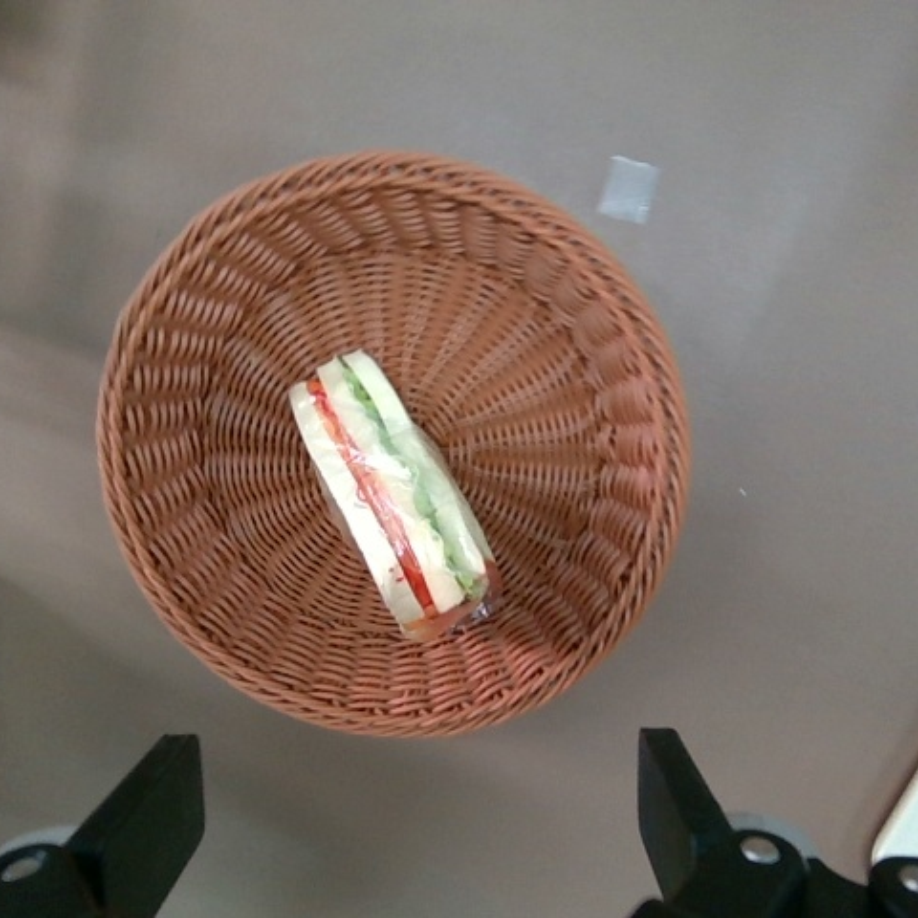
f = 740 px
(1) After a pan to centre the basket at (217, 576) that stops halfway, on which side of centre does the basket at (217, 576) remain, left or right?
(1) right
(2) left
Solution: 2
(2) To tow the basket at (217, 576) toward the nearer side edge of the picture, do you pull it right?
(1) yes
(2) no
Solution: 2
